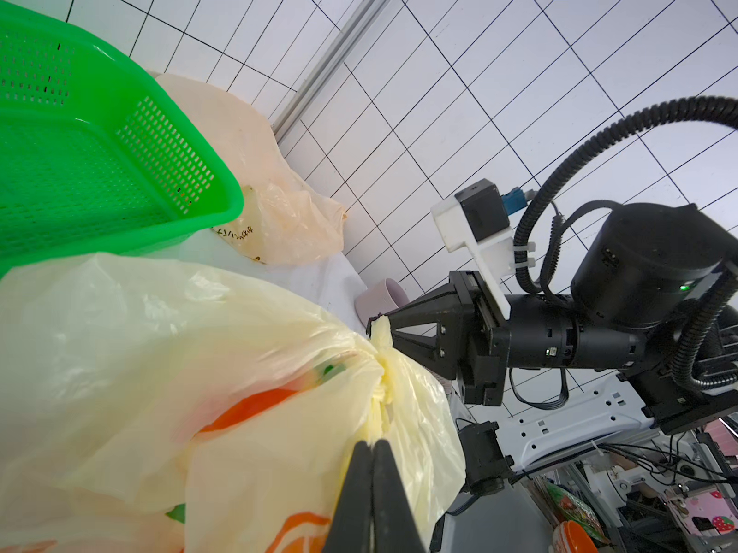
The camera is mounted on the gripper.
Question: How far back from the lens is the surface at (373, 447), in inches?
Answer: 3.8 inches.

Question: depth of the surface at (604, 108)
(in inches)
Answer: 23.4 inches.

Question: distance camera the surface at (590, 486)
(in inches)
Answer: 44.3 inches.

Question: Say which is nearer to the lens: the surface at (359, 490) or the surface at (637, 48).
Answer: The surface at (359, 490).

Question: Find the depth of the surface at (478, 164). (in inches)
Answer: 27.2 inches.

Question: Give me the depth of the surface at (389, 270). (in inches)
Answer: 32.1 inches.

